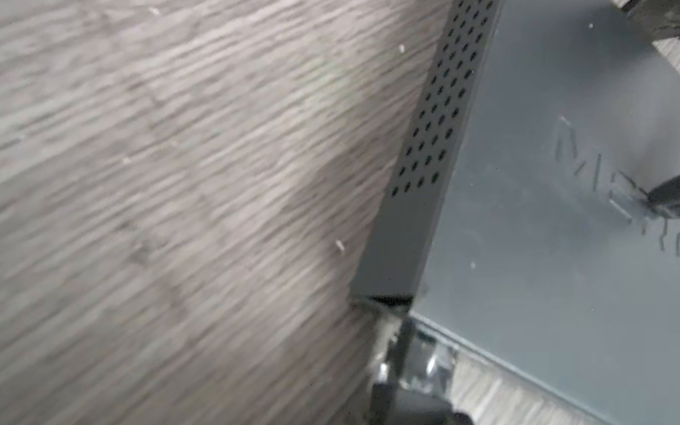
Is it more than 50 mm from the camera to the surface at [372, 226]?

yes

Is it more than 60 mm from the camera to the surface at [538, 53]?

yes

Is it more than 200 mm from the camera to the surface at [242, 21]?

no

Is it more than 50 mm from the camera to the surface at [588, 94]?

yes

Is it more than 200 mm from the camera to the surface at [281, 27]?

no

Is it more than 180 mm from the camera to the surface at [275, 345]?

no

